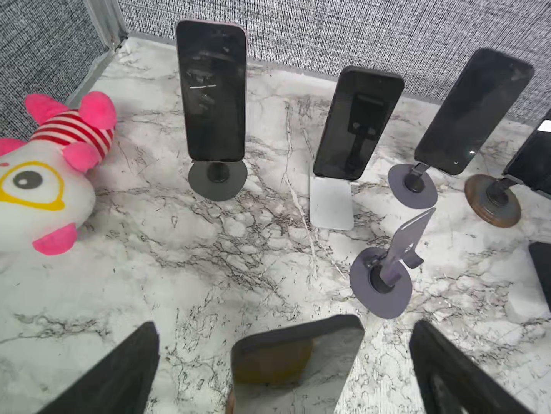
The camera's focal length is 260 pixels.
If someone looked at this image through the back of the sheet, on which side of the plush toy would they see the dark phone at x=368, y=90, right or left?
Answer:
left
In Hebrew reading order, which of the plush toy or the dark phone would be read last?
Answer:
the plush toy
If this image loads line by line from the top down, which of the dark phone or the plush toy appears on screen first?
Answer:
the dark phone
